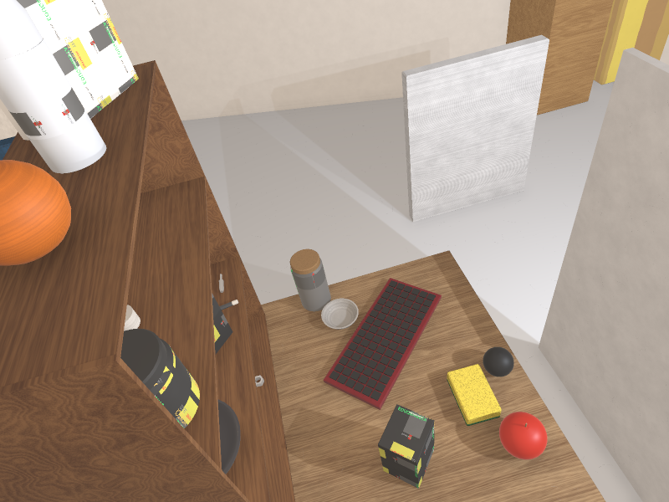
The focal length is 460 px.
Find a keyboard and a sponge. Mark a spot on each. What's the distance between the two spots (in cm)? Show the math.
Keyboard: at (383, 342), depth: about 96.6 cm
Sponge: at (473, 395), depth: about 84.2 cm
Difference across the image: about 16.9 cm
Depth difference = 96.6 - 84.2 = 12.4 cm
Straight-line distance = sqrt(difference across the image^2 + depth difference^2) = sqrt(16.9^2 + 12.4^2) = 21.0 cm
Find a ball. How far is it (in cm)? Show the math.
Position in the image: (498, 361)
Opposite edges: (491, 374), (504, 349)
Apparent size = sqrt((504 - 491)^2 + (374 - 349)^2) = 28 px
Physical size: about 5.4 cm
Depth = focal length * physical size / apparent size = 460 * 5.4 / 28 = 88.7 cm
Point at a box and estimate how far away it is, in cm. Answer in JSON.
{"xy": [407, 445], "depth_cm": 71.2}
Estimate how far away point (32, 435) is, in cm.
32.2
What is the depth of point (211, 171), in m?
2.77
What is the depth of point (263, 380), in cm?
95.5
